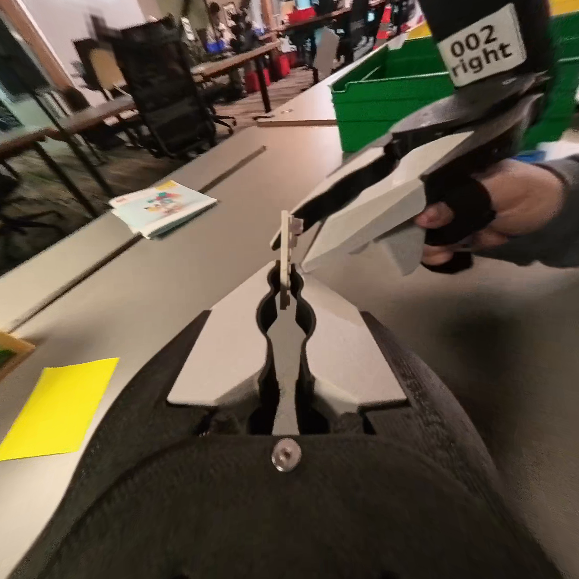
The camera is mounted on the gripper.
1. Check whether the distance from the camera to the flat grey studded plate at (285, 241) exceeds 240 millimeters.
No.
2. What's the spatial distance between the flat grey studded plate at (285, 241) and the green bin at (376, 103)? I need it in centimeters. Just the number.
36.1
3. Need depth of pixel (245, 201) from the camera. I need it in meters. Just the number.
0.397
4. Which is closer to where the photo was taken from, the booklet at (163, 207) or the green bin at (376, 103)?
green bin
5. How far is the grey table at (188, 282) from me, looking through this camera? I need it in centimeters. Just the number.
29.2
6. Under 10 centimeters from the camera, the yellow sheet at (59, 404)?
No.
